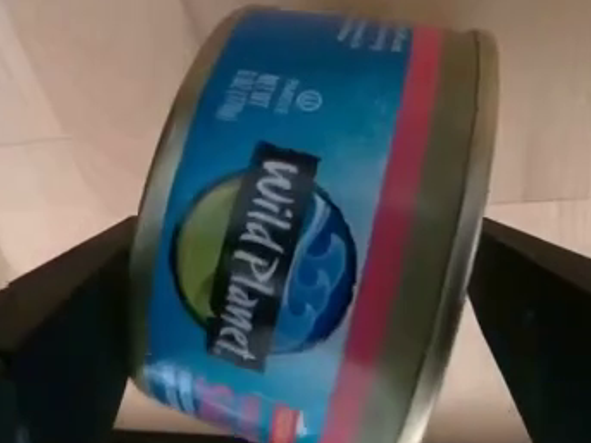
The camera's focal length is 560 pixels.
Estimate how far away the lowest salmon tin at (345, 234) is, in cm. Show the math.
Real size ≈ 4.6 cm
Endpoints: (145, 195), (471, 260)
Size in pixels = √((471 - 145)² + (260 - 195)²) = 332 px
Distance = focal length × real size / size in pixels = 560 × 4.6 / 332 = 7.8 cm
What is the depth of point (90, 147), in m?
0.172
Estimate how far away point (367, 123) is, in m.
0.077
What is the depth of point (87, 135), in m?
0.170
